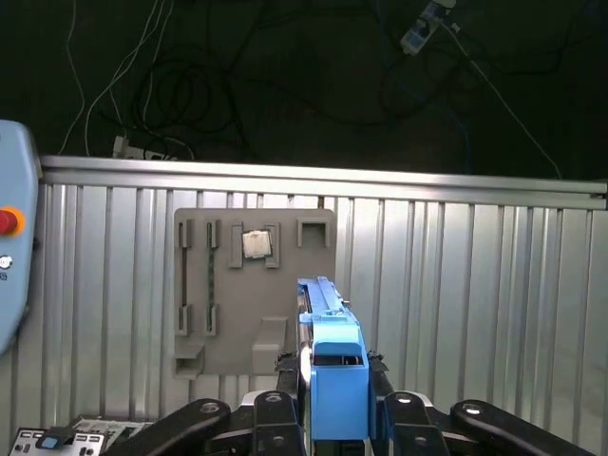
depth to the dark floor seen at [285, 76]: 128 cm
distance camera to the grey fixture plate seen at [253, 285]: 49 cm
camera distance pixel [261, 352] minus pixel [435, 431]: 25 cm
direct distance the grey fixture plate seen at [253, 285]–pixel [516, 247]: 35 cm
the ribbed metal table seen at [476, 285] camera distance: 49 cm
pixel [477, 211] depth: 49 cm
